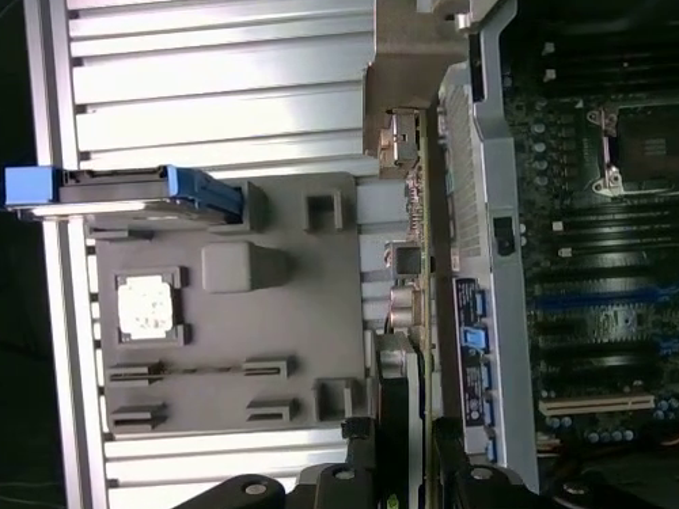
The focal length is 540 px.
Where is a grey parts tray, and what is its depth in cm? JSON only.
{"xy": [232, 327], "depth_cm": 44.6}
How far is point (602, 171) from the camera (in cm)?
41.9
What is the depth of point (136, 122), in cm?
45.0
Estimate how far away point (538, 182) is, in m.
0.416
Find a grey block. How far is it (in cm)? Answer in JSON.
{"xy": [242, 266], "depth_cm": 30.2}
